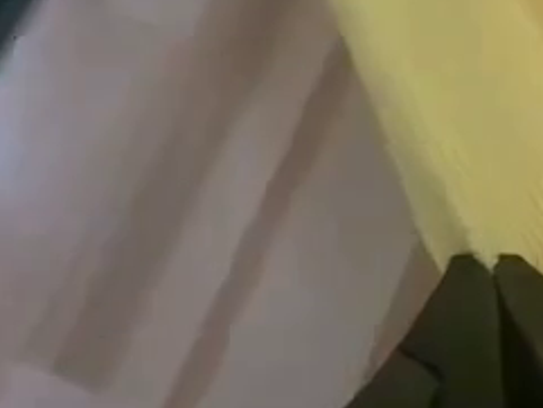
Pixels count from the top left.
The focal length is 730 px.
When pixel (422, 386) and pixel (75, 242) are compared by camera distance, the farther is pixel (75, 242).
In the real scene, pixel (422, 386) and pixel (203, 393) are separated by 12.6 cm, point to point.
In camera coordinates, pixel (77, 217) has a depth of 20.8 cm.
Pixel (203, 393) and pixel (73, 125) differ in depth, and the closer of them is pixel (203, 393).
